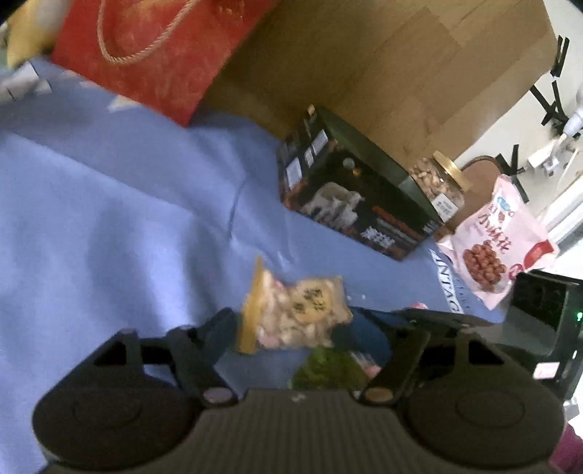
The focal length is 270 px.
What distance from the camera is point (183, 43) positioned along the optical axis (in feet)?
0.579

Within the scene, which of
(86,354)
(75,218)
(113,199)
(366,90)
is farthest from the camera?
(366,90)

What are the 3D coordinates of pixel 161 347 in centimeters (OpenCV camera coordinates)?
(-4.8, 3.4, 8.2)

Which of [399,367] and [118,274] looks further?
[118,274]

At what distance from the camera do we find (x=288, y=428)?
48 mm

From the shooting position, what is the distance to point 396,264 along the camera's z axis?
34.7cm

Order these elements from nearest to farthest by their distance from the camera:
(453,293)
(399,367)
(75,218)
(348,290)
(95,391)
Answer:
(95,391) → (399,367) → (75,218) → (348,290) → (453,293)

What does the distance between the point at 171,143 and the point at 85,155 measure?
82 millimetres

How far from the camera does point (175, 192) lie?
180mm

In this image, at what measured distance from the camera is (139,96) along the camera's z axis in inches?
8.04

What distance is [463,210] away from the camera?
1.656 ft

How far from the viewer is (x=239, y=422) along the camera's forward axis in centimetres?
4.9

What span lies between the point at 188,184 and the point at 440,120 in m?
0.410

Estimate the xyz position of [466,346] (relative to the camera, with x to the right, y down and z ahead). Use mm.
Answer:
(55, 32, 73)

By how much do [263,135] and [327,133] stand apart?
12.1 cm

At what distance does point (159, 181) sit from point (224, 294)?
0.318ft

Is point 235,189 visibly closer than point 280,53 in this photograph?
Yes

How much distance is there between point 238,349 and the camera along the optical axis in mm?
143

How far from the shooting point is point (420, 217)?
0.297 metres

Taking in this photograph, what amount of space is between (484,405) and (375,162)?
1.185 ft

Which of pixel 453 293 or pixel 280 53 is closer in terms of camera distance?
pixel 280 53

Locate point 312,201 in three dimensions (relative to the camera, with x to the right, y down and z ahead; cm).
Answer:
(1.4, -4.8, 26.3)

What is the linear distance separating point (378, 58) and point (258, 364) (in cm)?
39.6
